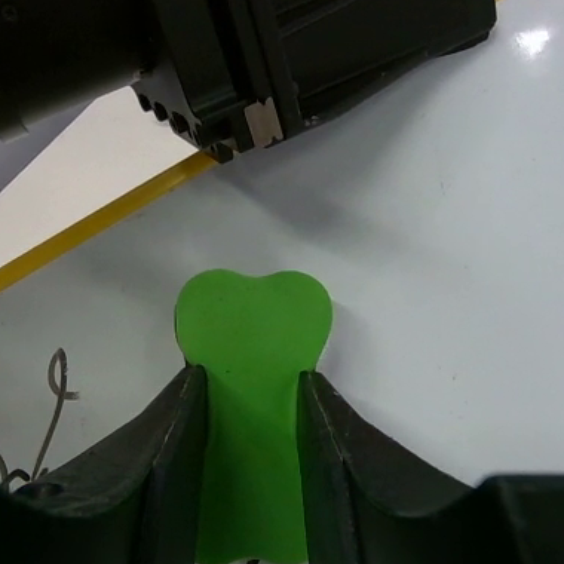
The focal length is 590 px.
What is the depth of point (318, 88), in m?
0.147
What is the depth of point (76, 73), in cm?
12.3
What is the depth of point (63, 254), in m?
0.157
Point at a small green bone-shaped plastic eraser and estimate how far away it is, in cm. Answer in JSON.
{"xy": [254, 333], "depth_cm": 14.3}
